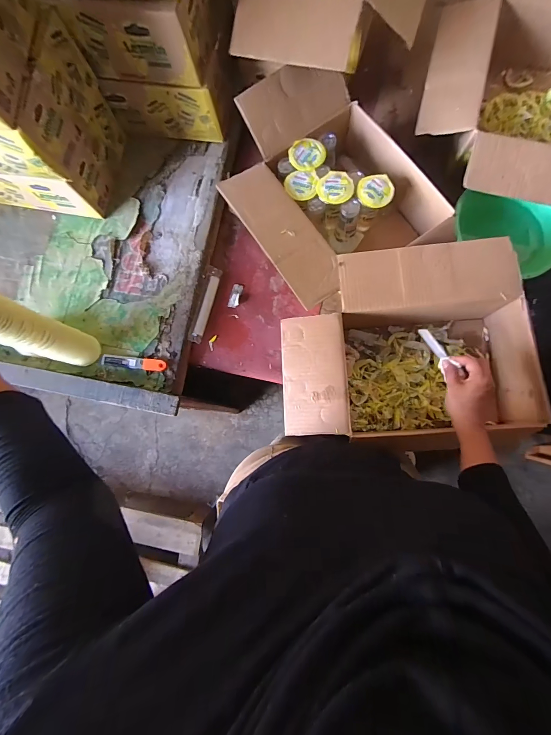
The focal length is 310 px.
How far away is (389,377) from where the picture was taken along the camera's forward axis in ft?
2.207

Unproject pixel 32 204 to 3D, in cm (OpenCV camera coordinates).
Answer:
(-59.4, -39.9, 76.8)

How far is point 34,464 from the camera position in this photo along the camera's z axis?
1.128ft

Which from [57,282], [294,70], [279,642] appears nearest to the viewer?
[279,642]

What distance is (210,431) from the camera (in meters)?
1.401

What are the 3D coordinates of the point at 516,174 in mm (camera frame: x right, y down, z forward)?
(476, -381, 620)

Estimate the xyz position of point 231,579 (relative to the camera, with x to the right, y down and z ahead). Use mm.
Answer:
(-30, 143, 213)

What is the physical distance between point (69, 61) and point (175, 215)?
31.3 cm

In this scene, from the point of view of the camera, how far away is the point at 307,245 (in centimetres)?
62.2

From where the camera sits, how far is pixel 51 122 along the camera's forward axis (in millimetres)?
584

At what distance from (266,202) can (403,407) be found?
0.504 meters

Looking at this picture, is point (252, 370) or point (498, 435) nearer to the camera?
point (252, 370)

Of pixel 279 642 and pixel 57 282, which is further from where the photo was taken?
pixel 57 282

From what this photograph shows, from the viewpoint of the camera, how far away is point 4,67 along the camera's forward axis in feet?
1.641

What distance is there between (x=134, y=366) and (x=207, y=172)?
50.8cm

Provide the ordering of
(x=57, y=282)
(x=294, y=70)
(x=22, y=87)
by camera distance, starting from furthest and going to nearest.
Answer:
(x=57, y=282)
(x=294, y=70)
(x=22, y=87)

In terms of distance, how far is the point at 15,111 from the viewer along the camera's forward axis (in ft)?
1.711

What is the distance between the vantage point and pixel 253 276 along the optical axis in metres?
0.765

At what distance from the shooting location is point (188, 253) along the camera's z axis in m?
0.751

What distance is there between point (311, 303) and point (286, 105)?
16.32 inches

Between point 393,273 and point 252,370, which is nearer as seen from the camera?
point 393,273

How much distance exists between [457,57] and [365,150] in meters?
0.237

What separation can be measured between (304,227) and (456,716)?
66.0 cm
